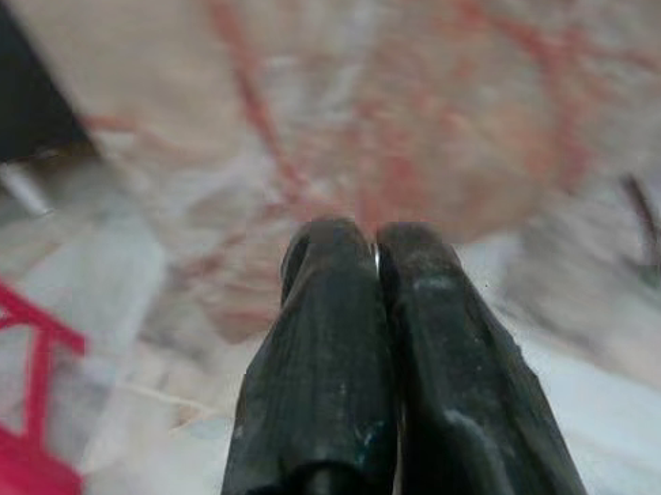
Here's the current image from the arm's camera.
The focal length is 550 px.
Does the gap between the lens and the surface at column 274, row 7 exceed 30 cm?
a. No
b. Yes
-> b. Yes
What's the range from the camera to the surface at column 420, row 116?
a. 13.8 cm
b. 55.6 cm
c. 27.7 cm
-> b. 55.6 cm
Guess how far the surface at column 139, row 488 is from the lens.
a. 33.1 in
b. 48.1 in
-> a. 33.1 in
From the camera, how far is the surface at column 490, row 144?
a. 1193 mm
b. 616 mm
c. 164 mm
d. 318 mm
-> b. 616 mm
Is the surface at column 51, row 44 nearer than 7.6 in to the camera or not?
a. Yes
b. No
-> b. No
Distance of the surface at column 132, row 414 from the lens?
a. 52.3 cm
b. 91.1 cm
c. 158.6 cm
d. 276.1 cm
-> b. 91.1 cm
